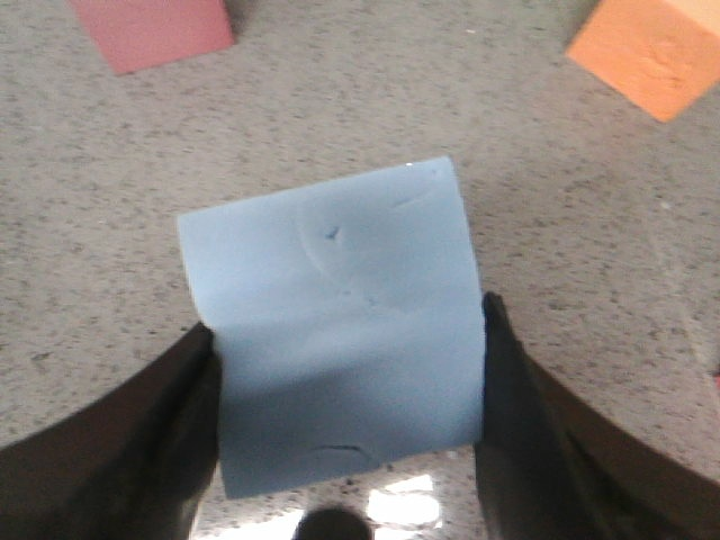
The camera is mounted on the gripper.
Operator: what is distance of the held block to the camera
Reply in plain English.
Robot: The held block has a depth from the camera of 4.2 inches.
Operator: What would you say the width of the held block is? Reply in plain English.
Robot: Width-wise, the held block comes in at 2.1 inches.
